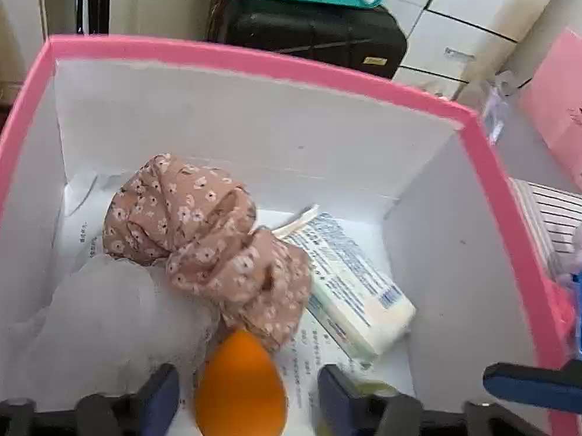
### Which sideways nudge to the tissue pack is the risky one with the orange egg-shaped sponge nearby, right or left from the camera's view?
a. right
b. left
b

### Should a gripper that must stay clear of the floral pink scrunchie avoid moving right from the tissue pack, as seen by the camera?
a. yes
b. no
b

